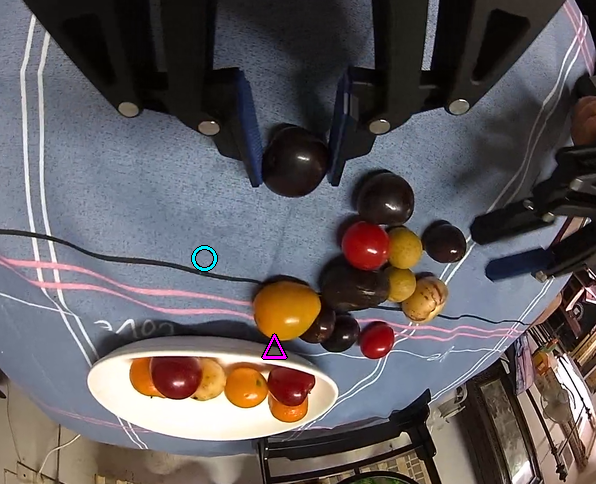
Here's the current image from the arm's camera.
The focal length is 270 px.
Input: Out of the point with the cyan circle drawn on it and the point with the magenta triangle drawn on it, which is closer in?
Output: The point with the cyan circle drawn on it.
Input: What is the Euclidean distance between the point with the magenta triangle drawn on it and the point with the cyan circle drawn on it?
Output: About 4.1 inches.
